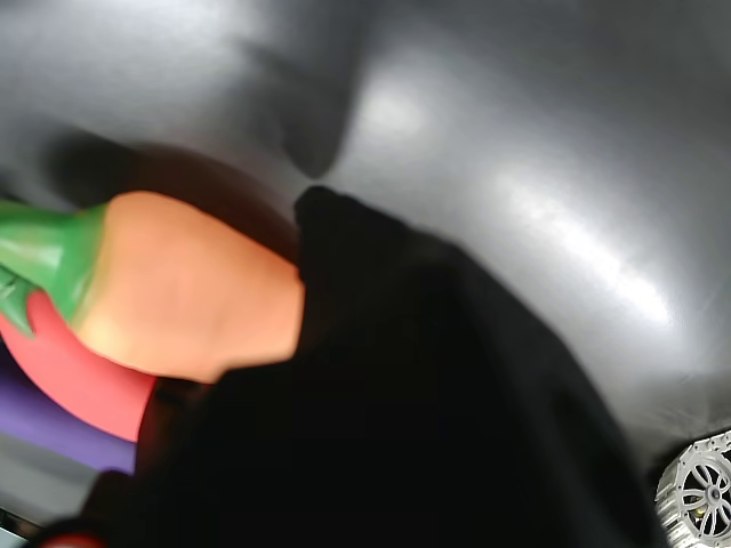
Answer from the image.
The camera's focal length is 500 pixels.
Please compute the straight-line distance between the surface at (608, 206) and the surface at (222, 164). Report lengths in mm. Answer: The real-world distance between the surface at (608, 206) and the surface at (222, 164) is approximately 121 mm.
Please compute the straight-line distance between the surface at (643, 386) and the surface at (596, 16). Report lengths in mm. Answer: The real-world distance between the surface at (643, 386) and the surface at (596, 16) is approximately 206 mm.
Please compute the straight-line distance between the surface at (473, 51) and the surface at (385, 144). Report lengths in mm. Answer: The real-world distance between the surface at (473, 51) and the surface at (385, 144) is approximately 35 mm.
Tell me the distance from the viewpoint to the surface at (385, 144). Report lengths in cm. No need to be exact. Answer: The distance between the lens and the surface at (385, 144) is 13 cm.
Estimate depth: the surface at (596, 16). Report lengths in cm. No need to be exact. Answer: The estimated depth of the surface at (596, 16) from the camera is 10 cm.
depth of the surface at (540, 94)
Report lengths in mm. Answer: The depth of the surface at (540, 94) is 118 mm.
